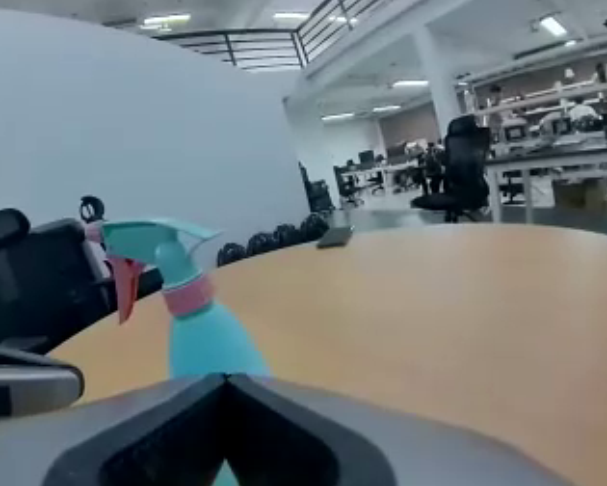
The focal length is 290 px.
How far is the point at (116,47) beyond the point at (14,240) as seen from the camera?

1.22 meters.

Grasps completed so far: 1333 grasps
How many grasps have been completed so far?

1333 grasps

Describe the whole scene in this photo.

A gripper is close to a turquoise and pink spray bottle by a round-edged, wood-coloured table, with a small dark flat item near the table's far edge. Behind it is a large open workspace with black office chairs, desks and shelves, a pale wall on the left and a railing above.

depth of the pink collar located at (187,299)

0.18 meters.

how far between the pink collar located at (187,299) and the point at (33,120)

2.98 meters.

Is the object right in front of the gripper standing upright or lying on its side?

It is standing upright.

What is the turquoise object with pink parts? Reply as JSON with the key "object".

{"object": "spray bottle"}

